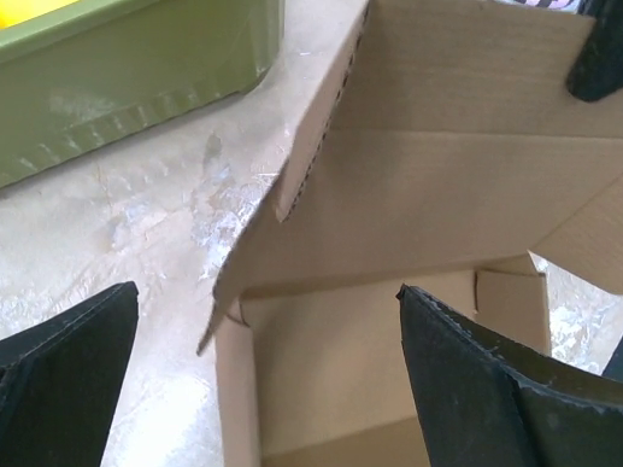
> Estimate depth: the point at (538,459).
2.7 inches.
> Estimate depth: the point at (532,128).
6.3 inches.
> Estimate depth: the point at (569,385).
3.0 inches.
